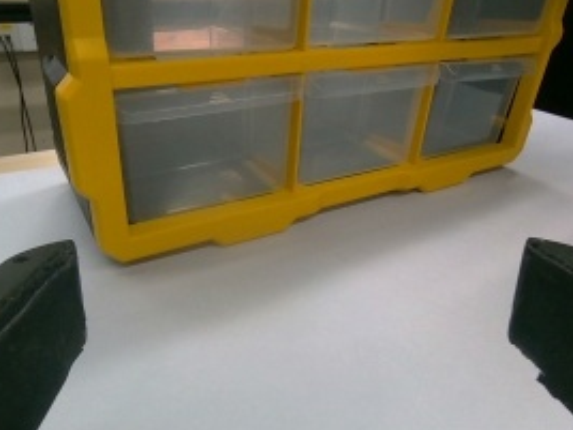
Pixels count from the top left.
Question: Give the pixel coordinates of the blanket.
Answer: blanket not found

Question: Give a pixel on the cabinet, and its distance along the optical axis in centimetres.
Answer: (300, 110), 30.4 centimetres

